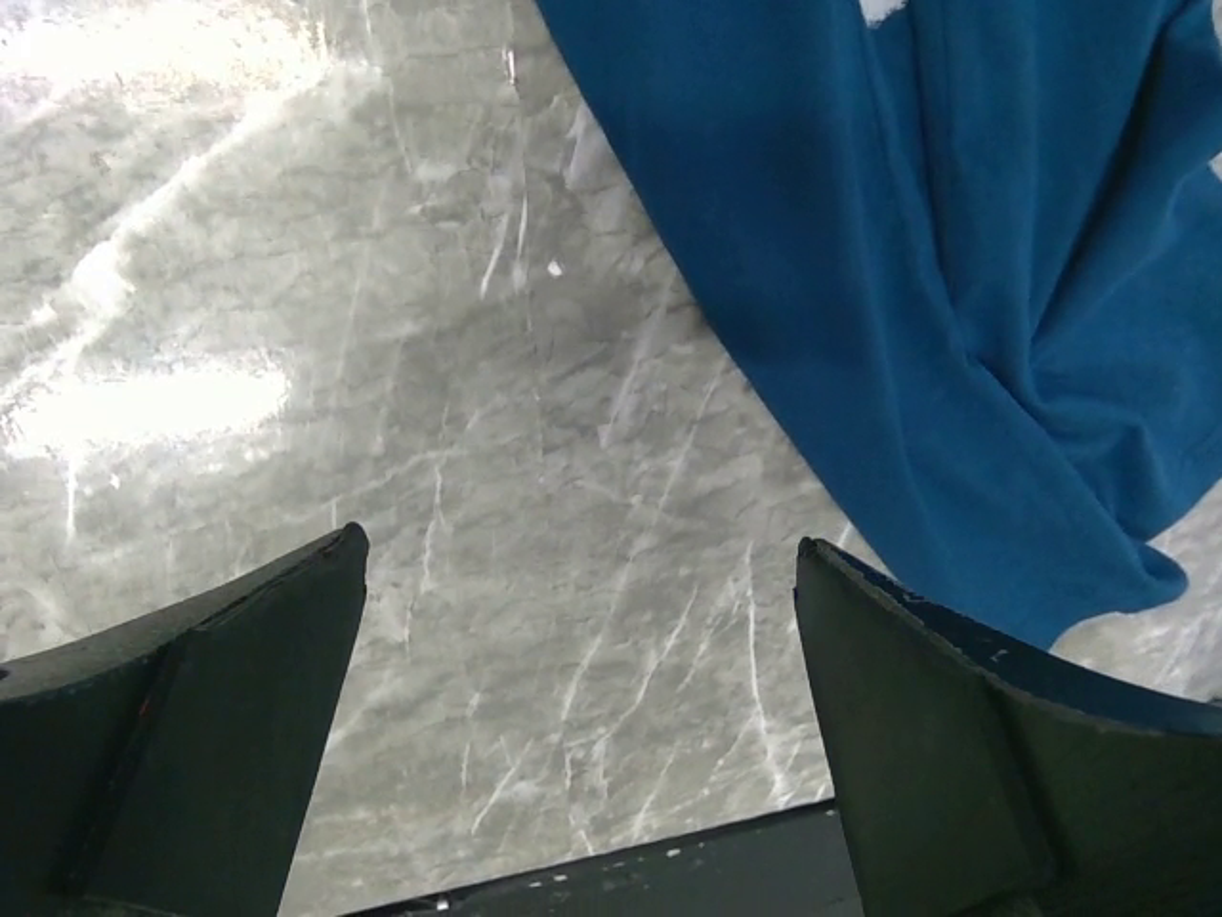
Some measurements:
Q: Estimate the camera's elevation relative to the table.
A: 0.224 metres.
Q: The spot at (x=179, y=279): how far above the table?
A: 0.000 metres.
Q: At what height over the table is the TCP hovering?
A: 0.098 metres.
